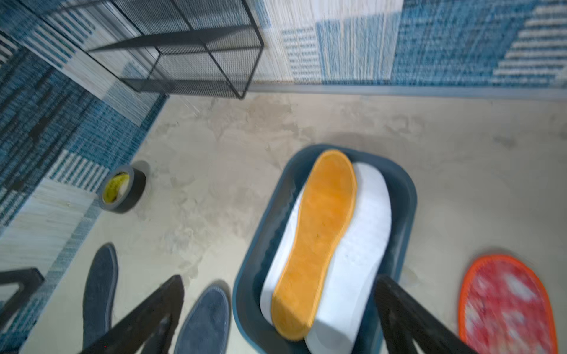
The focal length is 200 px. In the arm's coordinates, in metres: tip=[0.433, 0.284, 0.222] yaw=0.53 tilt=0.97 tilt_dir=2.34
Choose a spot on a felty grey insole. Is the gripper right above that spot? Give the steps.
Felty grey insole: pixel (203, 333)
Going straight down, the gripper lands at: (330, 285)
Offset right in the picture ≈ -0.193 m
Offset up in the picture ≈ -0.063 m
Picture right, in the arm's axes = (cos(yaw), sin(yaw)) = (cos(0.53), sin(0.53)) = (0.863, 0.506)
Picture up, in the arm's axes = (-sin(yaw), cos(yaw)) = (-0.506, 0.863)
Move = offset right × picture right + offset up × picture up = -0.193 × (0.863, 0.506) + (-0.063) × (-0.506, 0.863) = (-0.135, -0.152) m
New position = tip + move = (0.433, 0.284) + (-0.135, -0.152) = (0.298, 0.132) m
Length of the move = √((-0.135)² + (-0.152)²) = 0.203 m
Lined up (within 0.02 m)? 0.203 ≥ 0.02, so no
